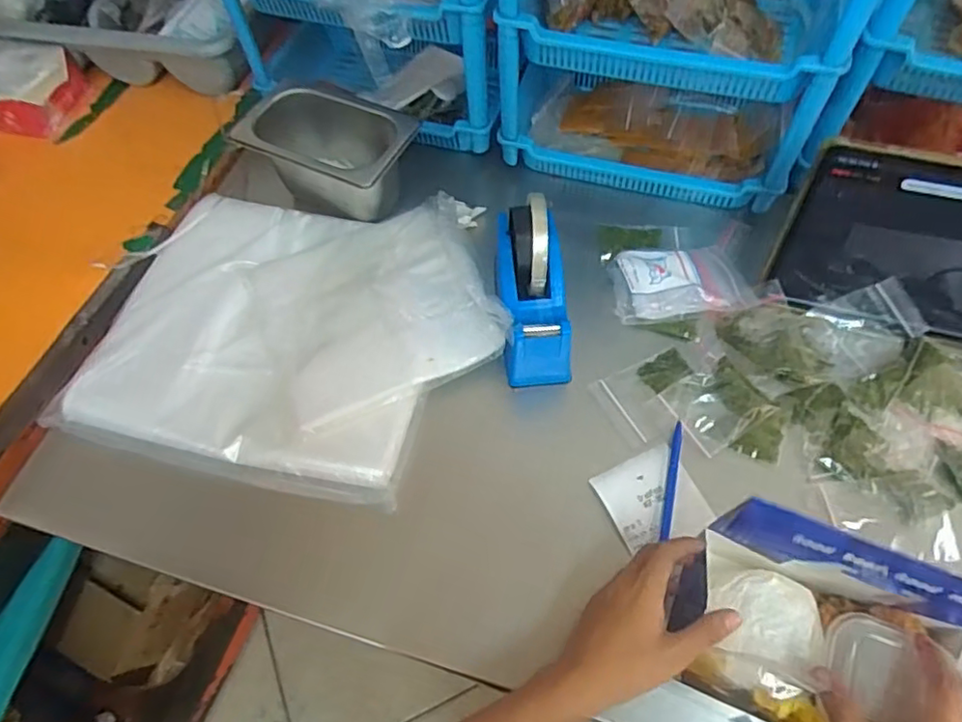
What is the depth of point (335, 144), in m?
0.609
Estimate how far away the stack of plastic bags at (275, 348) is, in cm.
57.3
